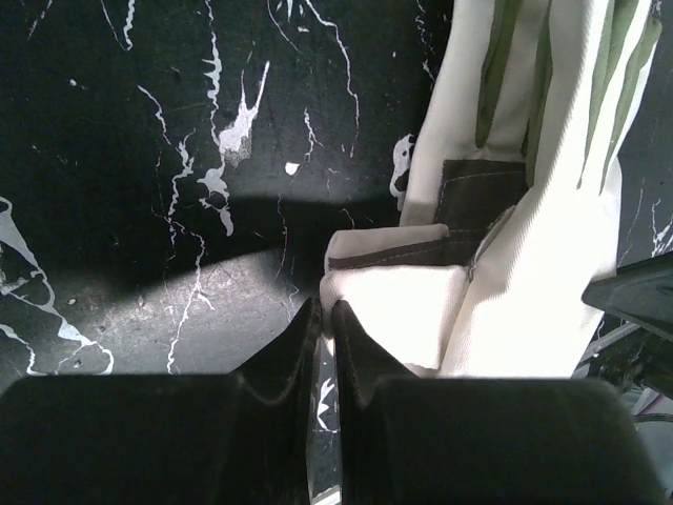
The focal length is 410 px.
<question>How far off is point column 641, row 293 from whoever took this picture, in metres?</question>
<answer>0.224 metres</answer>
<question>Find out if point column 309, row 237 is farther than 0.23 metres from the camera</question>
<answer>No</answer>
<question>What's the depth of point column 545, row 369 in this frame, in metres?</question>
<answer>0.234 metres</answer>
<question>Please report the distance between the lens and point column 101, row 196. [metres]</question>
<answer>0.134 metres</answer>
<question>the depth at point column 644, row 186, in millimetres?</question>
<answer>313 millimetres</answer>
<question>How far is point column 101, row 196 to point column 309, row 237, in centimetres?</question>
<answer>8.1 centimetres</answer>
